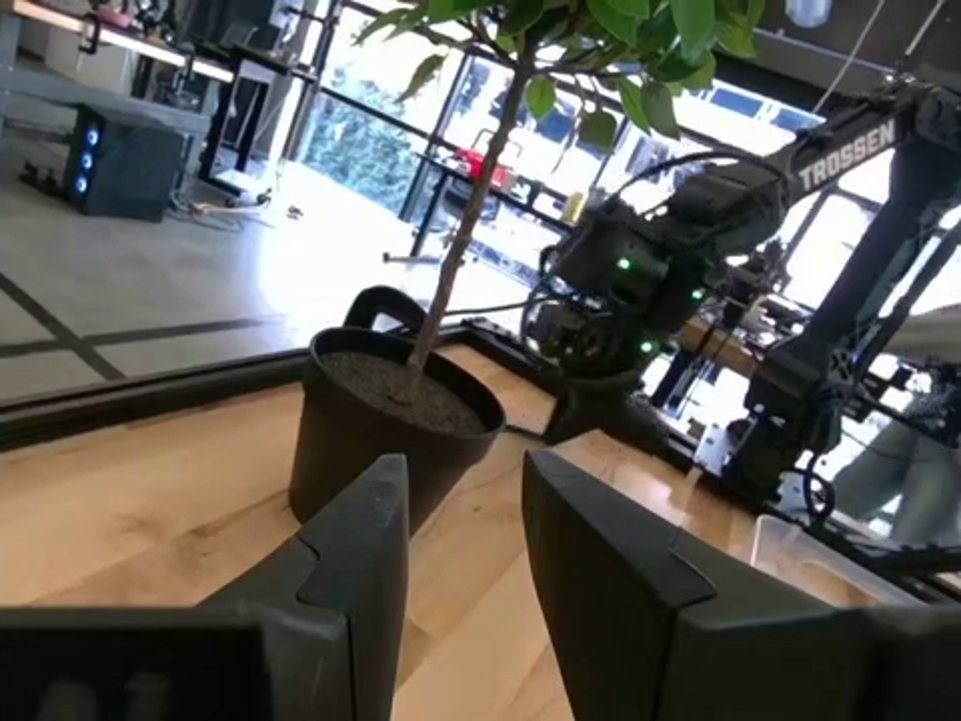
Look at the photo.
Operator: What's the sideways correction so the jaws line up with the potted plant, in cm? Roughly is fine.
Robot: 10 centimeters to the right
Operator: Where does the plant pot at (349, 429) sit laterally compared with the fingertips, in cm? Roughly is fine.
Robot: 4 centimeters to the left
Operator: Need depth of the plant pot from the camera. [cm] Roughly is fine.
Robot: 34 centimeters
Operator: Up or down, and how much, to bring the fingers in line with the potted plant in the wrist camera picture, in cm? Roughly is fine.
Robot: 9 centimeters up
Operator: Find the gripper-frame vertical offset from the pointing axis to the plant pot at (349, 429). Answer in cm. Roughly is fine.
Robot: 9 centimeters down
